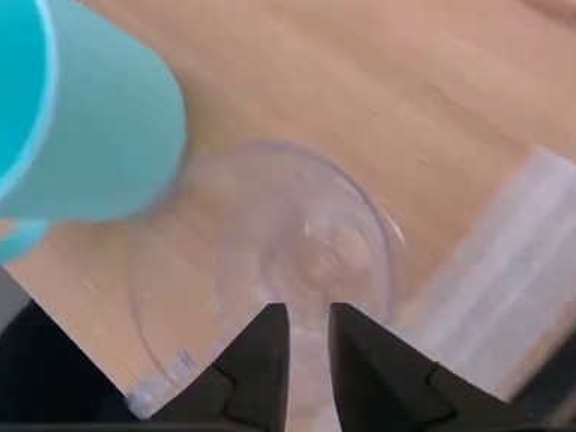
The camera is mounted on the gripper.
In three-dimensional space, how far apart are the surface at (x=506, y=234) and the surface at (x=191, y=175)?
About 13.3 cm apart.

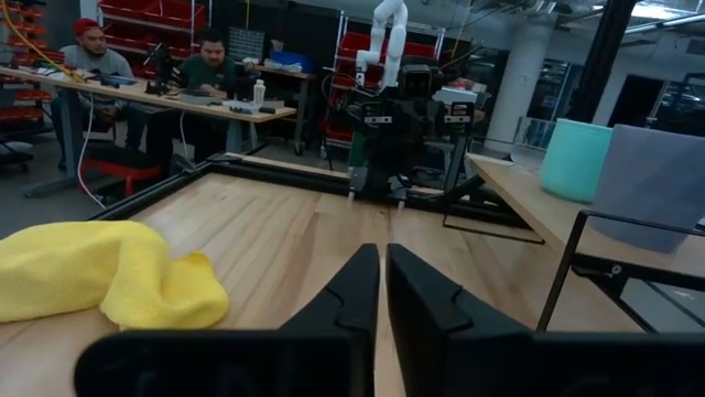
In three-dimensional space, how far apart are the surface at (x=84, y=236) and the surface at (x=513, y=22)?
About 520.0 cm apart.

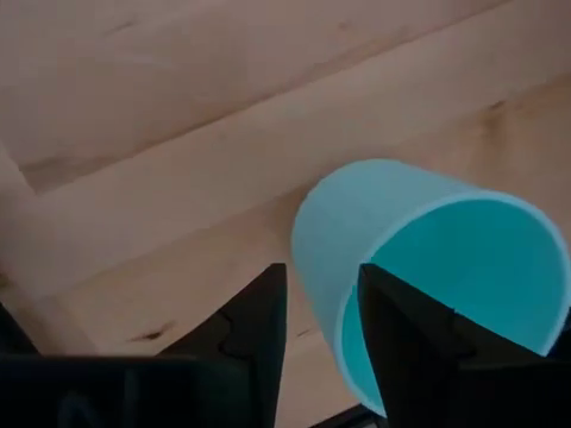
In three-dimensional space, how far apart are the surface at (x=5, y=315) and the surface at (x=496, y=33)?
About 26.3 cm apart.

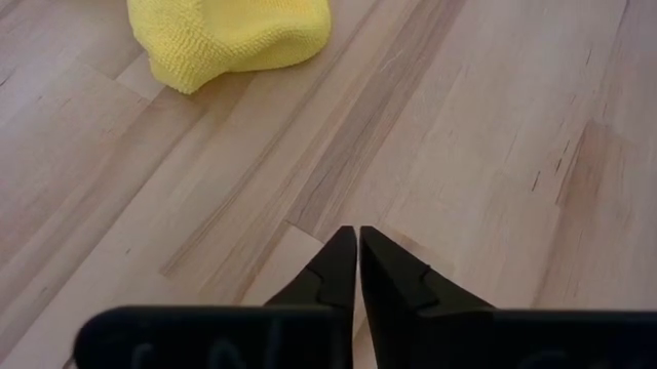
In three-dimensional space, how far apart are the surface at (x=412, y=249) and the surface at (x=243, y=115)?
About 11.6 cm apart.

